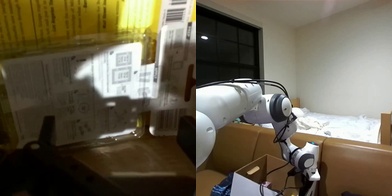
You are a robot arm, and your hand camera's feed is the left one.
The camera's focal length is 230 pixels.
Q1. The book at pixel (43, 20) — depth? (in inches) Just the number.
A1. 6.9

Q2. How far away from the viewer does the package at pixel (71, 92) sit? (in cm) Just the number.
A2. 19.4

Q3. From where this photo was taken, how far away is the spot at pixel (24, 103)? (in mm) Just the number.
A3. 185

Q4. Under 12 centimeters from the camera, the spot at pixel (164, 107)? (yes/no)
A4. no

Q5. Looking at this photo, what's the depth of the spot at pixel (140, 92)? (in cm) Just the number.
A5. 21.5

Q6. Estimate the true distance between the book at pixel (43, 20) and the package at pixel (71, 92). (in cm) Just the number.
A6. 6.3

